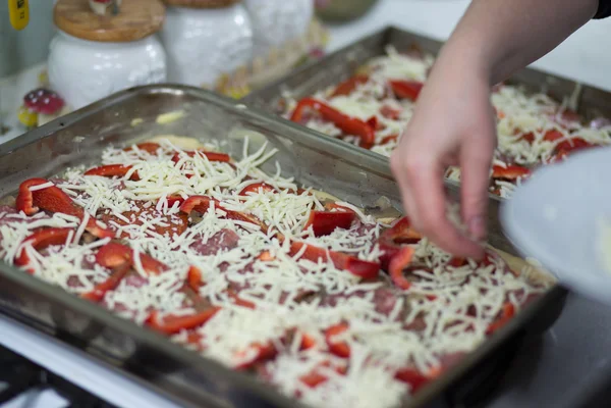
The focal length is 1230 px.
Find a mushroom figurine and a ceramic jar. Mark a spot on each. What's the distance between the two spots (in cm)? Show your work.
Mushroom figurine: at (40, 107), depth ≈ 104.4 cm
Ceramic jar: at (102, 67), depth ≈ 103.2 cm
Offset in the image plane ≈ 6.4 cm
Depth offset = 104.4 − 103.2 = 1.2 cm
Distance = √(offset in the image plane² + depth offset²) = √(6.4² + 1.2²) = 6.5 cm
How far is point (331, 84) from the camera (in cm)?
121.6
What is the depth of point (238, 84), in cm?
118.3
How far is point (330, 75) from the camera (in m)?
1.213
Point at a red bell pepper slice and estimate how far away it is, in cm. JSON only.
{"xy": [54, 204], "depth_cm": 91.6}
